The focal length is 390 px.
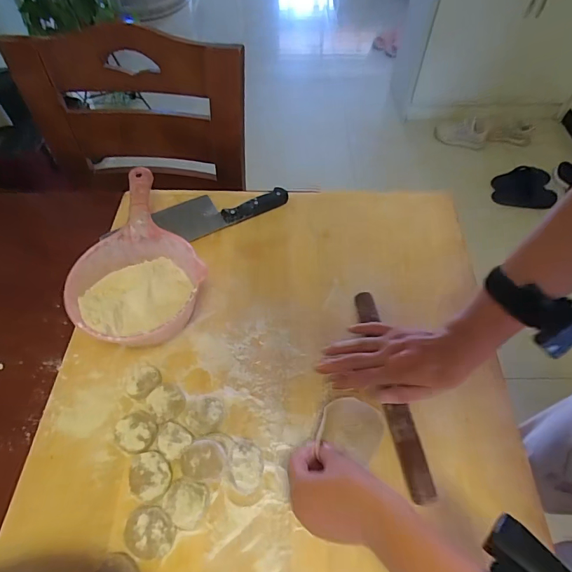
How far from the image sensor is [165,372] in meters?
0.482

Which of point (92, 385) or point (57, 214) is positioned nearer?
point (92, 385)

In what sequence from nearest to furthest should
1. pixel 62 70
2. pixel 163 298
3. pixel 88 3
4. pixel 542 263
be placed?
1. pixel 542 263
2. pixel 163 298
3. pixel 62 70
4. pixel 88 3

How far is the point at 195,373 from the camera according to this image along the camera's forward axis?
48.4 cm

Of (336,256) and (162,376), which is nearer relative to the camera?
(162,376)

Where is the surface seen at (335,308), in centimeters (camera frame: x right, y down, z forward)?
(6.7, 3.1, 52.8)

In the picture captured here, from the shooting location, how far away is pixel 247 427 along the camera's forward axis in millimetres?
448

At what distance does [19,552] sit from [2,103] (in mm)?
1846

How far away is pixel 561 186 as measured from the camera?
71.51 inches

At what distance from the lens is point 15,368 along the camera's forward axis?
0.531 meters

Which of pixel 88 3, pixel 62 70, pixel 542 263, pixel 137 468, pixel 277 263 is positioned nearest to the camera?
pixel 542 263

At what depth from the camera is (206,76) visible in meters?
0.703

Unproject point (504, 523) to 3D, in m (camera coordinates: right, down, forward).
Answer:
(0.163, 0.177, 0.291)

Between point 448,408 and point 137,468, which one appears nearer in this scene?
point 137,468

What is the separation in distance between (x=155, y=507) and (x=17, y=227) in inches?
22.67

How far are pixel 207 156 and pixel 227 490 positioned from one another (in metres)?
0.661

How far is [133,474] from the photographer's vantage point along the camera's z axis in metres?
0.409

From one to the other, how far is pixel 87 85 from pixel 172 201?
12.71 inches

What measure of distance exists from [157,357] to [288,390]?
0.560ft

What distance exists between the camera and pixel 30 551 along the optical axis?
382 mm

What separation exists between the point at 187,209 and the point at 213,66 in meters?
0.272

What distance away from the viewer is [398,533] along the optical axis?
298 mm

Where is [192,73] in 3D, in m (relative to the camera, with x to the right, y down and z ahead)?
(-0.170, -0.385, 0.706)
